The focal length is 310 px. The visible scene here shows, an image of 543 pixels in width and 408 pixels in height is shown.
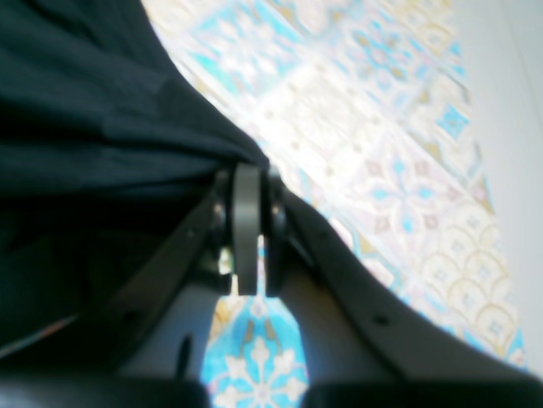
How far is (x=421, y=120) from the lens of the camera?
0.918 ft

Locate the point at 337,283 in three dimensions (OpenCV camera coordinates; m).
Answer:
(0.014, 0.017, 0.066)

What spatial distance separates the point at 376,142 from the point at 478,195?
100 millimetres

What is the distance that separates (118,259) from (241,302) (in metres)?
0.084

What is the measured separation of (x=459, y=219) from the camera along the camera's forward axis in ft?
0.865

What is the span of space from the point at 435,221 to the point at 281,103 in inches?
6.17

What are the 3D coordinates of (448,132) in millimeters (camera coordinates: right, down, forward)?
(157, -63, 283)

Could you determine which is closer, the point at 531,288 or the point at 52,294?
the point at 52,294

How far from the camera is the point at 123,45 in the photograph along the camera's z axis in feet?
0.700

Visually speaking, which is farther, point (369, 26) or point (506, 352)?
point (369, 26)

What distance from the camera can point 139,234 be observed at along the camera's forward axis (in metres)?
0.181

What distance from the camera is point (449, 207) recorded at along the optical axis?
264 mm

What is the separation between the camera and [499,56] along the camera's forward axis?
32.2cm

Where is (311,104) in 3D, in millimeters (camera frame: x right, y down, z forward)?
(33, -82, 259)

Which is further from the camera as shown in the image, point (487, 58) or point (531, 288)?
point (487, 58)

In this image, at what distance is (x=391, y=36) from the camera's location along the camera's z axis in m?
0.296

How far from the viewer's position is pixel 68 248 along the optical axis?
0.572 feet

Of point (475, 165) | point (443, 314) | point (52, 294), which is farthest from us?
point (475, 165)

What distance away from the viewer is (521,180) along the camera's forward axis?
11.40 inches

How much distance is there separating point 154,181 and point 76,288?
76 mm

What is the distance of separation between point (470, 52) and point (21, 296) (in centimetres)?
41.7

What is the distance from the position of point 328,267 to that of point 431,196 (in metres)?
0.227

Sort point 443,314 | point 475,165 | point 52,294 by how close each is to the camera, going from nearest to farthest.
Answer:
point 52,294, point 443,314, point 475,165
